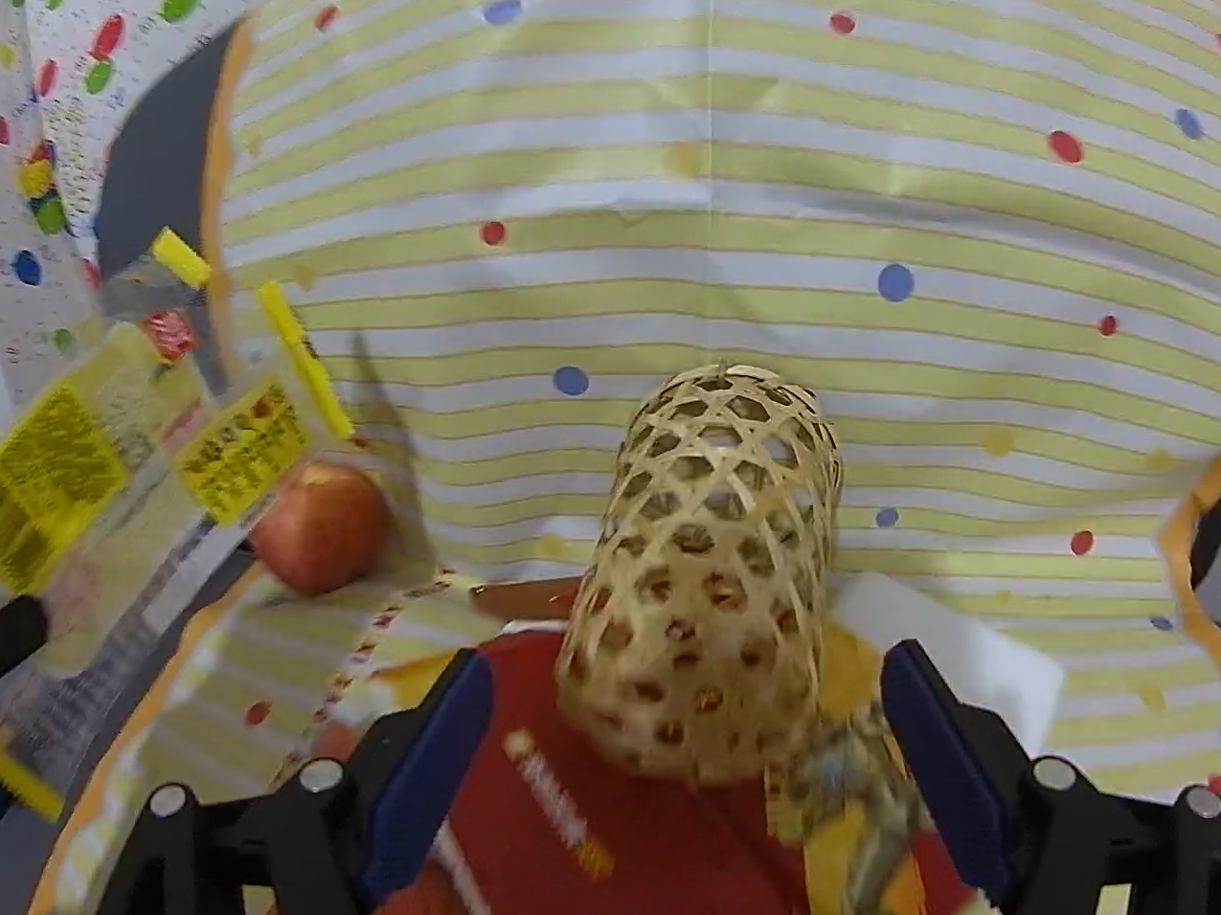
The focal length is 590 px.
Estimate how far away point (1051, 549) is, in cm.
27.4
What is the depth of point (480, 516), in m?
0.289
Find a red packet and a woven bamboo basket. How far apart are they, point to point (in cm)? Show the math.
Red packet: pixel (630, 911), depth ≈ 13.2 cm
Woven bamboo basket: pixel (689, 660), depth ≈ 13.6 cm
Gap in the image plane ≈ 7.4 cm
Depth gap = 13.6 − 13.2 = 0.4 cm
Distance = √(gap in the image plane² + depth gap²) = √(7.4² + 0.4²) = 7.4 cm
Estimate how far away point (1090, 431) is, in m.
0.224
